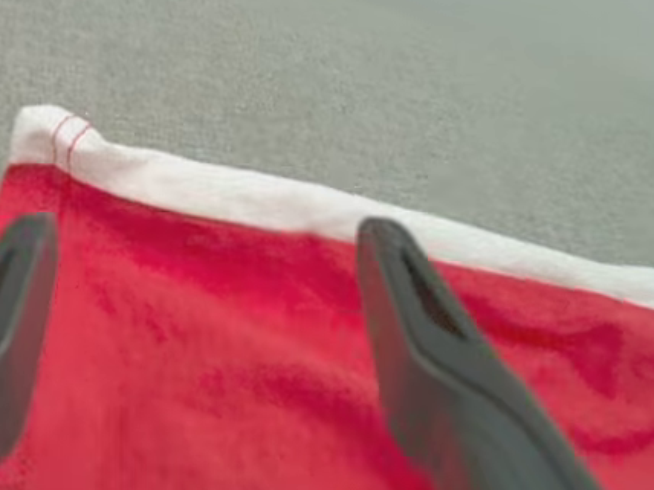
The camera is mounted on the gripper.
shallower of the surface at x=485, y=109 and the surface at x=106, y=298 = surface at x=106, y=298
the surface at x=284, y=260 depth value (cm) = 19.5
point-to-point distance the surface at x=109, y=380–the surface at x=159, y=457 (cm) = 2.1
